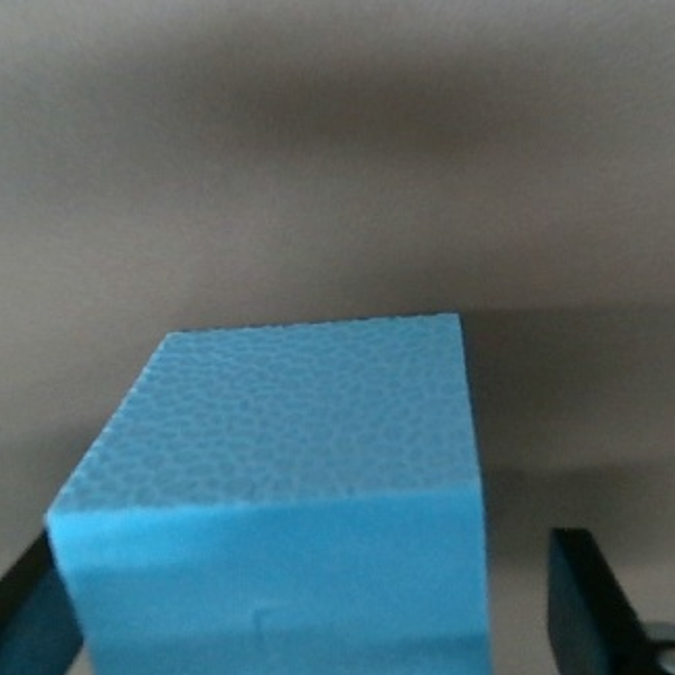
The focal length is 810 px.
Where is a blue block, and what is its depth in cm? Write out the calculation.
Position in the image: (266, 532)
Edge pixels: (53, 545), (482, 521)
Span in the image = sqrt((482 - 53)^2 + (545 - 521)^2) = 430 px
True span: about 5.9 cm
Depth = focal length * true span / span in the image = 810 * 5.9 / 430 = 11.1 cm
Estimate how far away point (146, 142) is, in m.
0.15
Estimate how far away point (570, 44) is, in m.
0.14
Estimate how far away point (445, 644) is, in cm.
11.5
